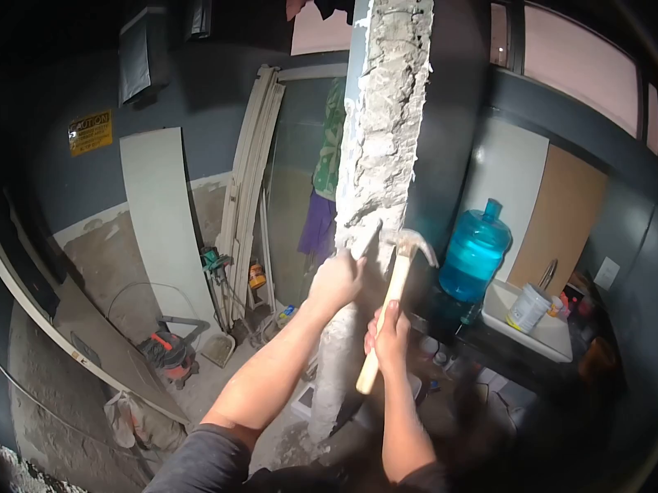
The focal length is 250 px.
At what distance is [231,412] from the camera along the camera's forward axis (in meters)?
0.261

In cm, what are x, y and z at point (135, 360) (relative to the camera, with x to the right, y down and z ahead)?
(-131.0, 74.7, 119.6)

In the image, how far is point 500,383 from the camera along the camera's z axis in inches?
50.01

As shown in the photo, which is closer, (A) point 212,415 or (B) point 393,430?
(A) point 212,415

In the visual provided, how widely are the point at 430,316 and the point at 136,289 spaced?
1.886 meters

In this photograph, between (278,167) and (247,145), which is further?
(278,167)

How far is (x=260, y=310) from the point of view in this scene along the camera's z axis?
7.687 ft

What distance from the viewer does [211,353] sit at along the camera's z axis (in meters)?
1.688

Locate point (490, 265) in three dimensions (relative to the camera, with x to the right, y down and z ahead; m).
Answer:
(0.718, 0.073, 0.959)

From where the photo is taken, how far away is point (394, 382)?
1.223ft

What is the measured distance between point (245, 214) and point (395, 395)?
174.6 centimetres

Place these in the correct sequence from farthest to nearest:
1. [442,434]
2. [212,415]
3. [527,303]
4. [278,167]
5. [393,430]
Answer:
[278,167], [442,434], [527,303], [393,430], [212,415]

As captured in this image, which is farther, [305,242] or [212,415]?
[305,242]

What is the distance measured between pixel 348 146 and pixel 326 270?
233mm

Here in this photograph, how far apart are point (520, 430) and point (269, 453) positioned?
1.725m

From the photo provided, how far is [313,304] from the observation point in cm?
39.3

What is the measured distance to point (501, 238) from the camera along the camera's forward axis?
0.914m

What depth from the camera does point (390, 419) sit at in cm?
35.7

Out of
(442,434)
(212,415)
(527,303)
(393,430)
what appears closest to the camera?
(212,415)

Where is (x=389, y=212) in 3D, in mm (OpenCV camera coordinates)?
(122, -69, 498)

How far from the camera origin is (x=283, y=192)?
2128 mm

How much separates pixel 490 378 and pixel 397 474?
1475 mm

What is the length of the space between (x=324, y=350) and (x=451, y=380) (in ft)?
4.346
